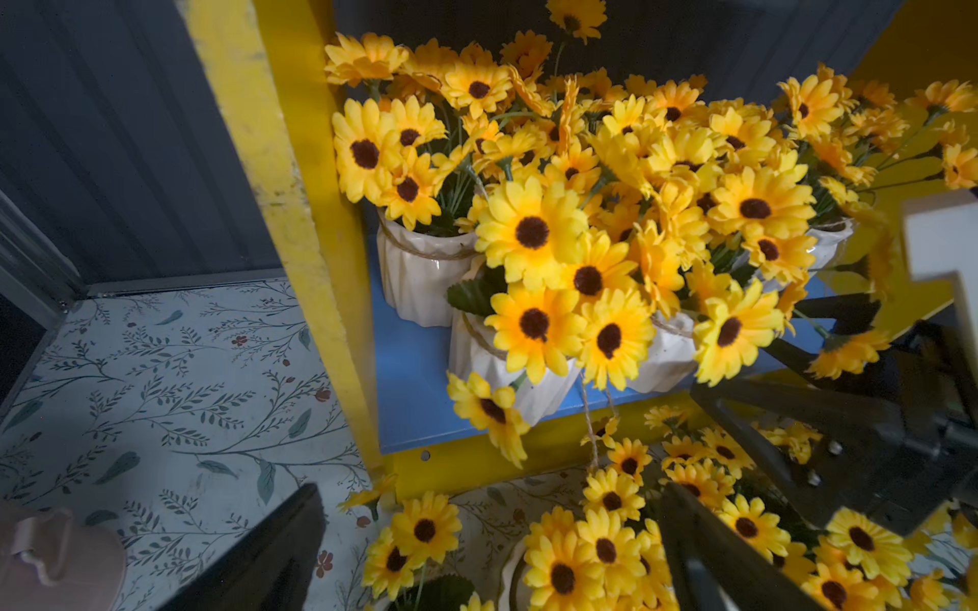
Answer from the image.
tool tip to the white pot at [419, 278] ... 16.7 centimeters.
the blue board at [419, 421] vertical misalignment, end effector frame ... Down 7.8 centimeters.
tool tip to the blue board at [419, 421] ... 14.1 centimeters.
